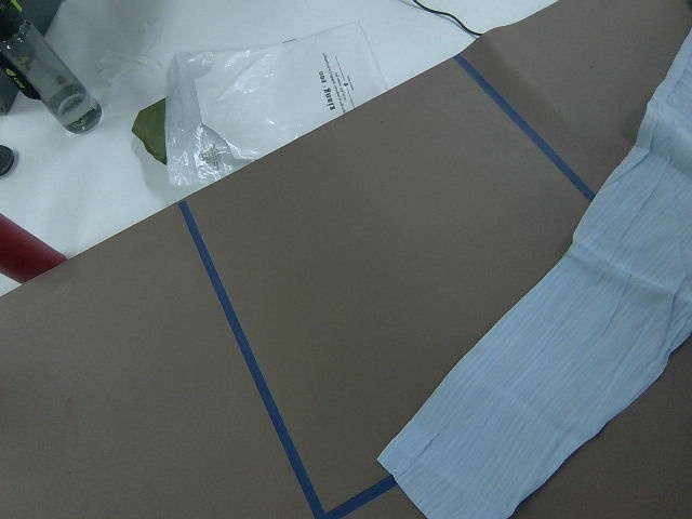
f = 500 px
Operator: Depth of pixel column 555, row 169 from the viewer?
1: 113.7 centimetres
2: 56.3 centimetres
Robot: 2
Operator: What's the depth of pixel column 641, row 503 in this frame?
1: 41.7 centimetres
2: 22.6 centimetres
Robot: 1
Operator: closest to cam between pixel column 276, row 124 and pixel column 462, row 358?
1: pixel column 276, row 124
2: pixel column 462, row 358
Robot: 2
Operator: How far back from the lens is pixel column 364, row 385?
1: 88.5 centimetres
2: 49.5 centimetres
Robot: 2
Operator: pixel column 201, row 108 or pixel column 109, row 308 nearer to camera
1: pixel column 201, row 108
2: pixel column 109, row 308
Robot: 2
